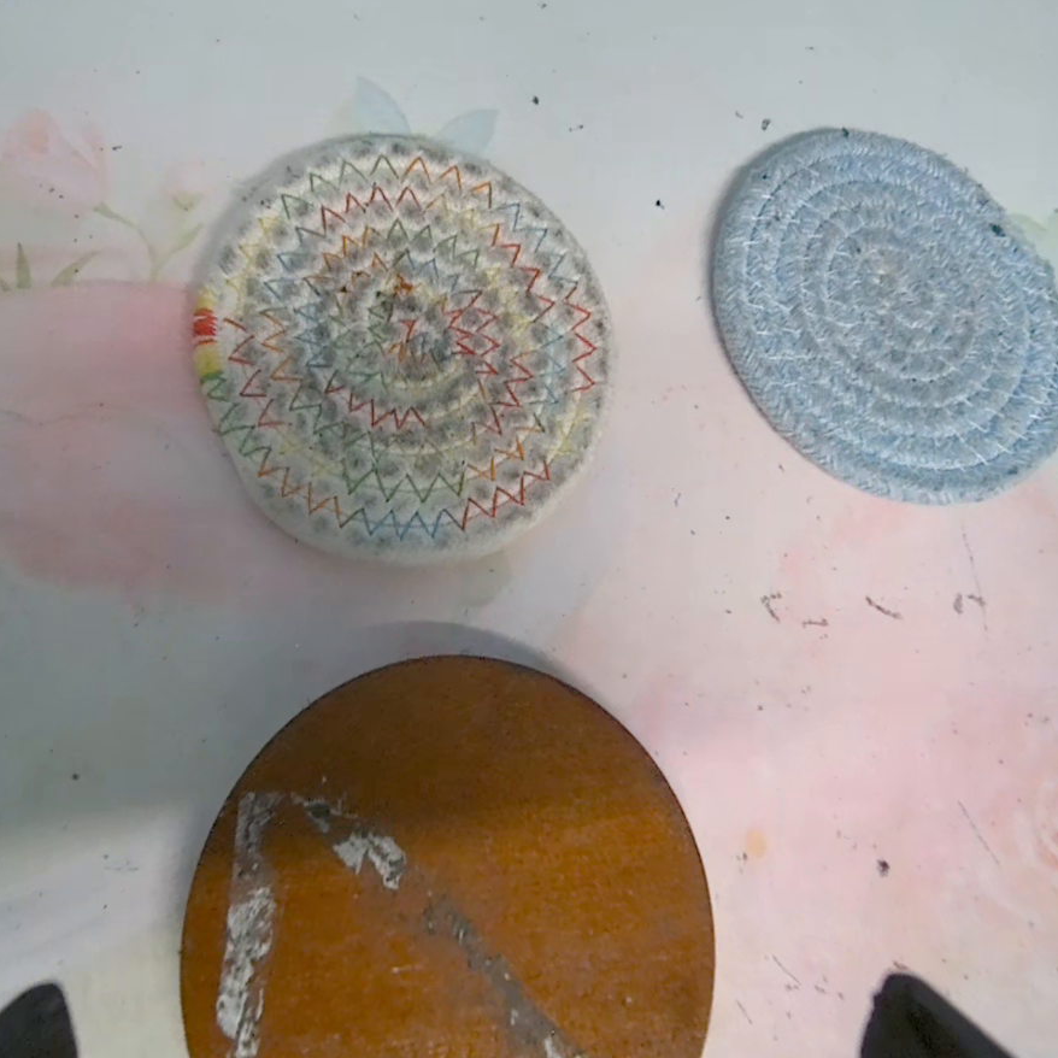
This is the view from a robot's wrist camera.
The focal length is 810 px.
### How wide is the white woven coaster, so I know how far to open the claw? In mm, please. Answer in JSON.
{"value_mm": 104}

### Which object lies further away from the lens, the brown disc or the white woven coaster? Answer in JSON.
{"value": "white woven coaster"}

